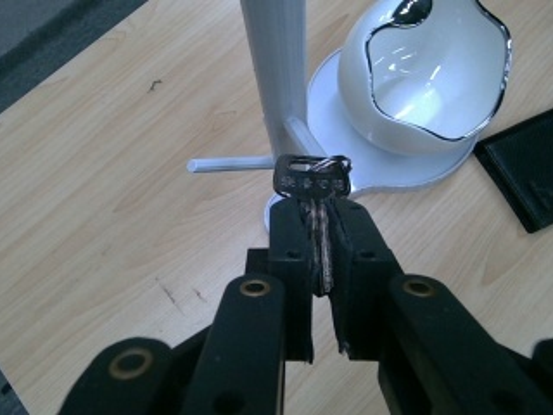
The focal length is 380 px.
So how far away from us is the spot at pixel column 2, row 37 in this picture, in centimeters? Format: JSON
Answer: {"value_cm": 119.7}
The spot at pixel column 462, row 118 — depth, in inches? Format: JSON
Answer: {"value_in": 12.9}
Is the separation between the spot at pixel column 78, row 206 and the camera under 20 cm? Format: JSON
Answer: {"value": false}
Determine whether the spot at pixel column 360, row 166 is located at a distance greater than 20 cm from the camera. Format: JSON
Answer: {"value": true}
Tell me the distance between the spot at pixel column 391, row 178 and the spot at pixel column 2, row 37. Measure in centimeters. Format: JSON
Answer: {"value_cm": 140.5}
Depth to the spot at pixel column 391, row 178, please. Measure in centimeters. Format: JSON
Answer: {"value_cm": 34.0}
